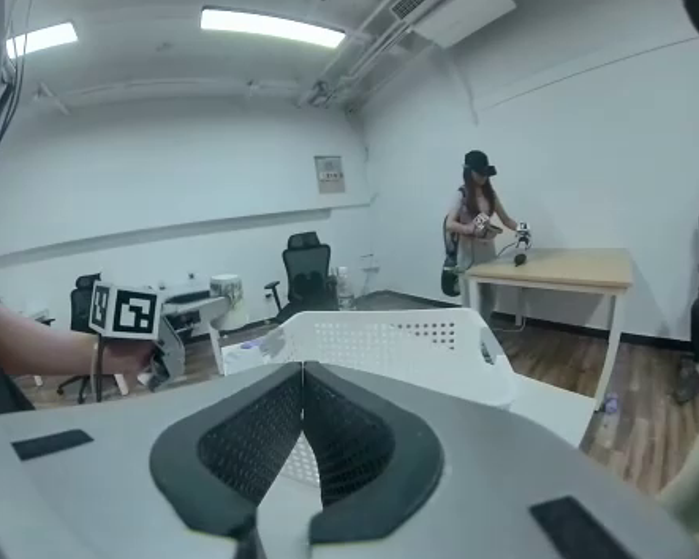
the spot at (81, 239) depth (from camera) (metres) = 1.6
spatial distance the spot at (81, 239) to the spot at (381, 232) (metres) = 3.9
the spot at (381, 232) distance to camera (metres) = 3.6
d(the spot at (132, 206), the spot at (423, 144)) (metres) = 3.5
